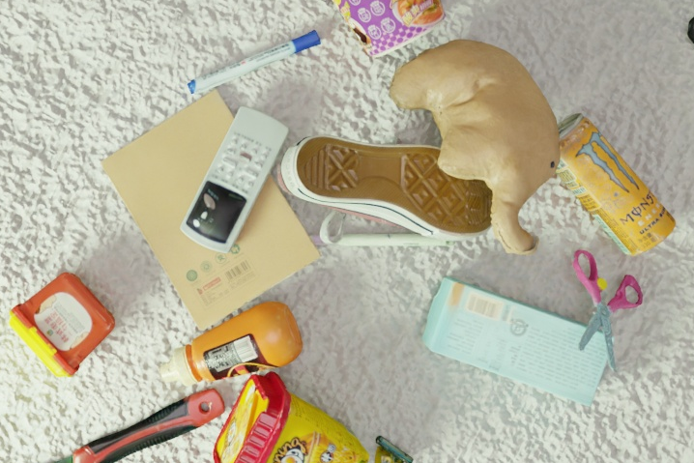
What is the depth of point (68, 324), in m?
0.866
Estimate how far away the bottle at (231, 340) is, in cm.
90.9
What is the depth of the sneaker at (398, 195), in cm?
88.6
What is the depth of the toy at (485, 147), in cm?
84.7
